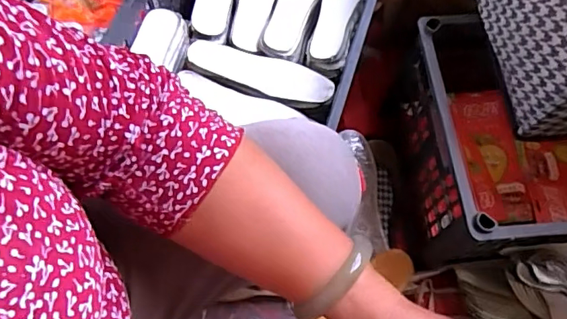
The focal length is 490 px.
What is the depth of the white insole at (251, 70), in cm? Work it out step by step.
Edge pixels: (186, 51), (333, 95)
Real size ≈ 23.6 cm
Size in pixels = √((333 − 186)² + (95 − 51)²) = 153 px
Depth = focal length × real size ÷ size in pixels = 490 × 23.6 ÷ 153 = 75.6 cm
